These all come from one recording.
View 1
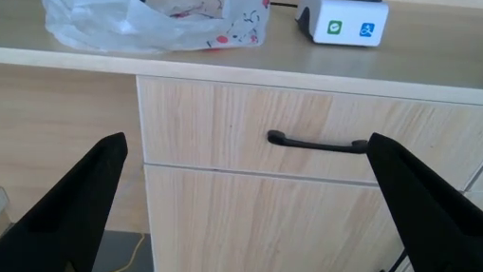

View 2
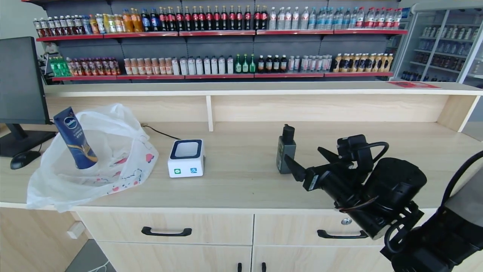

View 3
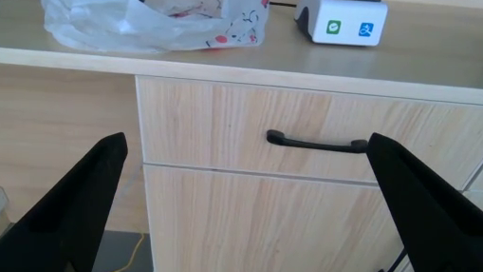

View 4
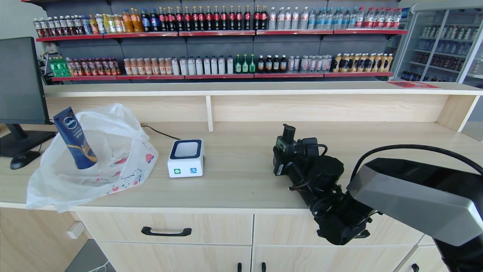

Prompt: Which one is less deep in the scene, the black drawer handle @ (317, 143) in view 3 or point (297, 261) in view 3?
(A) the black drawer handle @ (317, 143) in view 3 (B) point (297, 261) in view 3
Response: A

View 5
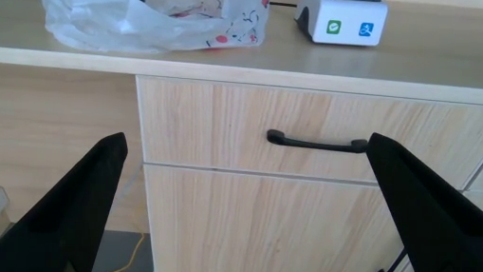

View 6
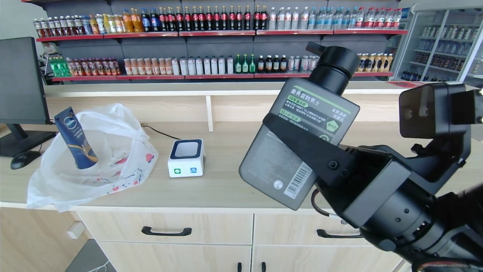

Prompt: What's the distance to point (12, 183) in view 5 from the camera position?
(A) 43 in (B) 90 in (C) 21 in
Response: A

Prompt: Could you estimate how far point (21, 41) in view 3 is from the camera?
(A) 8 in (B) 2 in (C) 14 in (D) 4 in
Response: C

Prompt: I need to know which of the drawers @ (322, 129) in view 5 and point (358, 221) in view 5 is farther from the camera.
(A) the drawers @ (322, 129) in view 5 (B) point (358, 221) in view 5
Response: B

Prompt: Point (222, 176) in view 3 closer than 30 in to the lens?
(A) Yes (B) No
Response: A

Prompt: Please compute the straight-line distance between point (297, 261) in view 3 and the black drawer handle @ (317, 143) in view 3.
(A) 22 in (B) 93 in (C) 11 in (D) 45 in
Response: C

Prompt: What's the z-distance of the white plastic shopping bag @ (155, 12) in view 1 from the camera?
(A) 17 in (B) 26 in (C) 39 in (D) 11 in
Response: D

